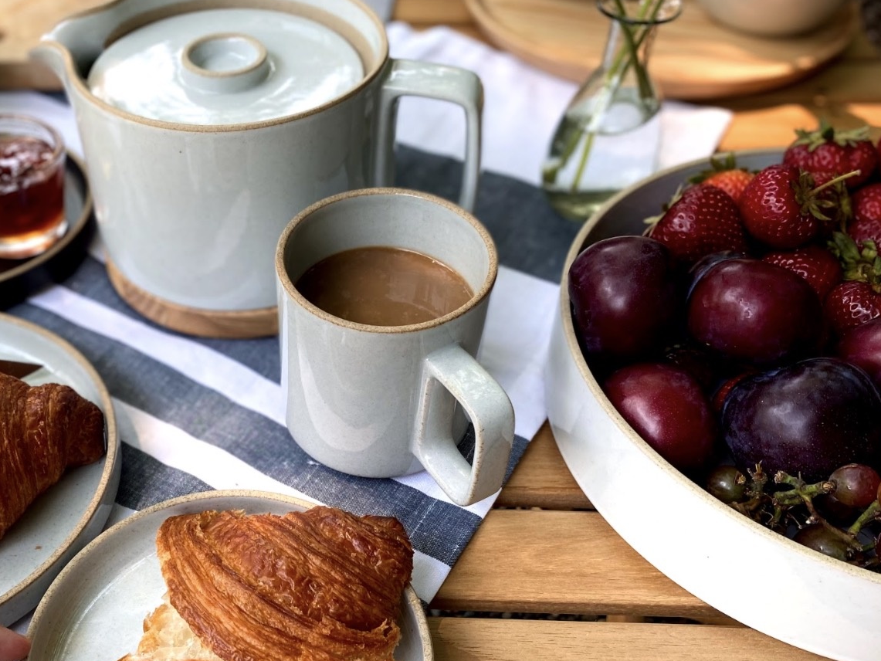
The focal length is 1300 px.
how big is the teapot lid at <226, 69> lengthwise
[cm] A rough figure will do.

Maybe 11 centimeters.

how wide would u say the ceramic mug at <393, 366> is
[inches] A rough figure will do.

Something like 3 inches.

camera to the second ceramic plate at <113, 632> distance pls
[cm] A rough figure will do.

It's 49 centimeters away.

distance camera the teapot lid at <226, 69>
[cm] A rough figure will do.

About 54 centimeters.

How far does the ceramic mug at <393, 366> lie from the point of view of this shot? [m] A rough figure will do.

Approximately 0.48 meters.

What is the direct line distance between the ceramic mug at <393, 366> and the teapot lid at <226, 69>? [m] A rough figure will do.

It comes to 0.15 meters.

